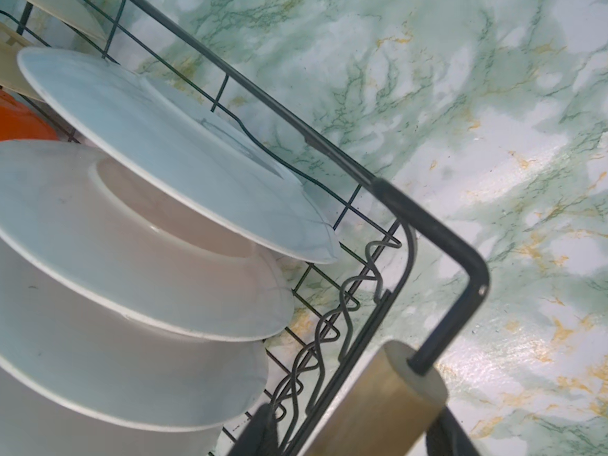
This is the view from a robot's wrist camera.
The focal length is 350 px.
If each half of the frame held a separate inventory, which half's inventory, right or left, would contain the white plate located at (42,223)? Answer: left
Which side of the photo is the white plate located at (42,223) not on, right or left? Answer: right
